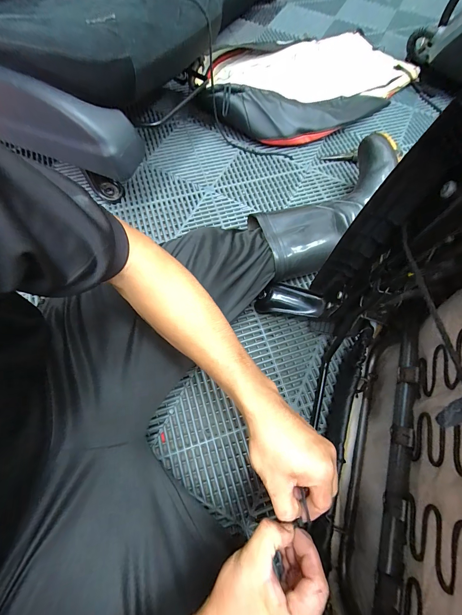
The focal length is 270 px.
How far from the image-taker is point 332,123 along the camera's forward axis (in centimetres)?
74.5

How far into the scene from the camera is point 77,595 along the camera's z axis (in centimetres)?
29.8

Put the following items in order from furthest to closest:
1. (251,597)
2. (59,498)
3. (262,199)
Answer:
(262,199)
(59,498)
(251,597)

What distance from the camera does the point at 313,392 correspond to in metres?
0.509

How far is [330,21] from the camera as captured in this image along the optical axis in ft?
3.162

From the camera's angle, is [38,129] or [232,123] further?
[232,123]

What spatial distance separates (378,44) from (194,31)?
0.763 metres

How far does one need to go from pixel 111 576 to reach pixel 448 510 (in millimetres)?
359

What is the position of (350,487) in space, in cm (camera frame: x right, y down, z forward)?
(17.9, 27.0, 40.2)

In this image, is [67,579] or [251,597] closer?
[251,597]

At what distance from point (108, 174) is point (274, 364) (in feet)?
1.718

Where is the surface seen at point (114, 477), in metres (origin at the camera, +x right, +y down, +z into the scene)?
(-0.155, 0.226, 0.357)

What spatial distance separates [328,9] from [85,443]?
5.095ft

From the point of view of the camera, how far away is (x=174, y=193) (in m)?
0.683

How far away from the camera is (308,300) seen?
0.528m

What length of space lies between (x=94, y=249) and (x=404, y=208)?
322mm

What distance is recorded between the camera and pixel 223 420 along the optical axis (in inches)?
19.36

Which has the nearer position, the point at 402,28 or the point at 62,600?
the point at 62,600

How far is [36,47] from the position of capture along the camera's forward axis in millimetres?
416

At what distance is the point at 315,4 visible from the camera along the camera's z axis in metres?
1.022

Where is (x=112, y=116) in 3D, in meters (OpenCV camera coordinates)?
(-0.220, -0.355, 0.497)

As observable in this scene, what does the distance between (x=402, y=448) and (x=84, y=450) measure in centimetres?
39.3

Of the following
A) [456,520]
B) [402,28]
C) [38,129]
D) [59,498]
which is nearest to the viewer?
[456,520]
